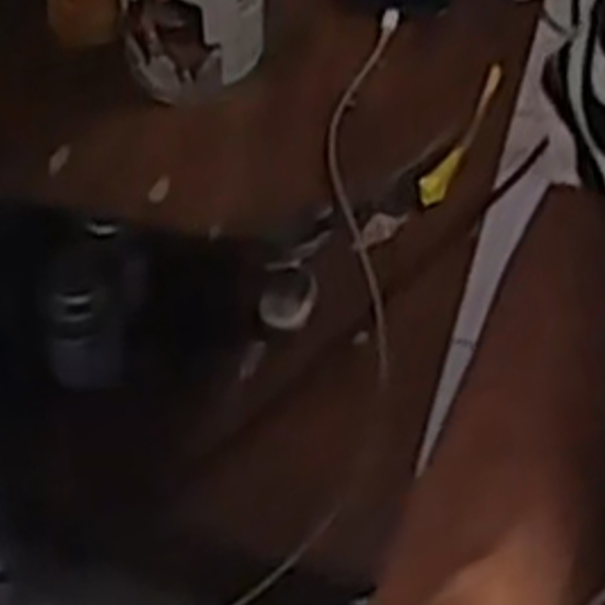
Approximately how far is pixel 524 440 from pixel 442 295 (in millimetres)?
971

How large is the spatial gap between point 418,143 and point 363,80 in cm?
6.1

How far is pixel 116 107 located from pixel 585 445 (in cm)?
59.1

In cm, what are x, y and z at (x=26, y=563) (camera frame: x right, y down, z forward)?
(-23.0, 21.6, 129.7)

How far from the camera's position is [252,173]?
0.923 meters

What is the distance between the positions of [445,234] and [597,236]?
94.5 cm

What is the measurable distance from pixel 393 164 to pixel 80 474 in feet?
1.543

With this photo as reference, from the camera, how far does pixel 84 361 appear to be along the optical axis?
3.958 ft

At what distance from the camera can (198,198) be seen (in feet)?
2.984

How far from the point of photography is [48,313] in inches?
46.12

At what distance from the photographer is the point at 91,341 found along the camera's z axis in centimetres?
119.9

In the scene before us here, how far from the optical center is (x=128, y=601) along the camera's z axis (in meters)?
1.375

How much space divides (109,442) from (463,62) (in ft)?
1.526

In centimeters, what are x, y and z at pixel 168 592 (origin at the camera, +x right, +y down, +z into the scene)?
(-11.9, 25.5, 139.4)

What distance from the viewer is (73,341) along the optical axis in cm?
119.7

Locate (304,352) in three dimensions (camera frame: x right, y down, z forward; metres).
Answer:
(0.001, 0.042, 1.335)

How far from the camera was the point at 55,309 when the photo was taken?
1172 mm

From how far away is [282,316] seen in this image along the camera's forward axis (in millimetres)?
1343
